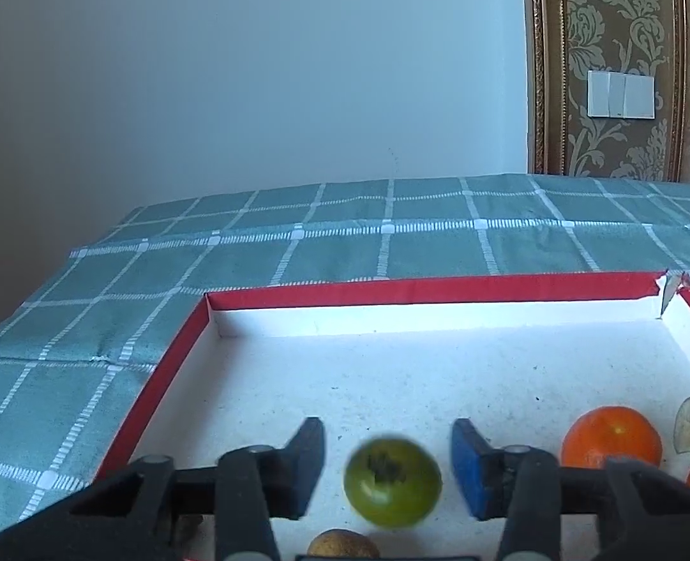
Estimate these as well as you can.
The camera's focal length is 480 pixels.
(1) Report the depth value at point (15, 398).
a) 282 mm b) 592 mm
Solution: a
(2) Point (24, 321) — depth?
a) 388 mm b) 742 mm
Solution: a
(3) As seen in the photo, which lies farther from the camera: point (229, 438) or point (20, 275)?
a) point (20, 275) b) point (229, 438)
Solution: a
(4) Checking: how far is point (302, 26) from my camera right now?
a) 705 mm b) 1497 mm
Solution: a
